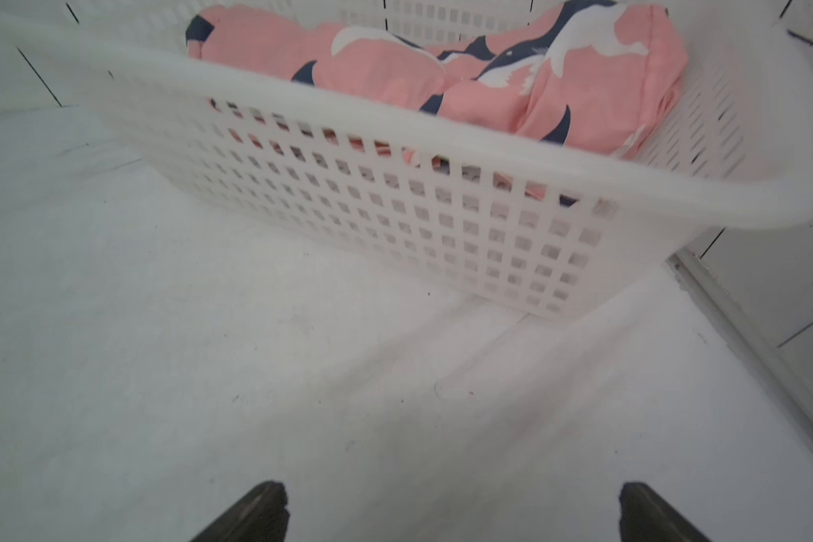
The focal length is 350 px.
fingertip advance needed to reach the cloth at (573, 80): 6.5 inches
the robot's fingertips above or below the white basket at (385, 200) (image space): below
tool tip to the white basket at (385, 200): 4.6 inches
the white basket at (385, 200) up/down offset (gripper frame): 2.3 inches up
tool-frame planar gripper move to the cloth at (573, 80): 2.5 inches right / 4.2 inches up
